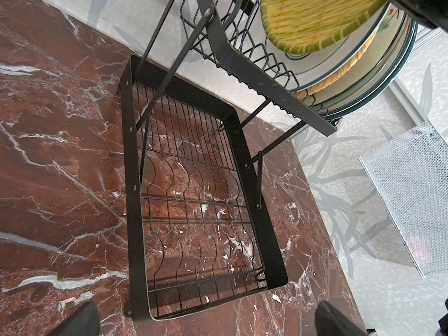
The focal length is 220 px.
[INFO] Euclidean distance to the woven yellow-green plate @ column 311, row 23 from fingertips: 30.9 cm
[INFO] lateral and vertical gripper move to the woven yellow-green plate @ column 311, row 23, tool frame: right by 12.3 cm, up by 13.6 cm
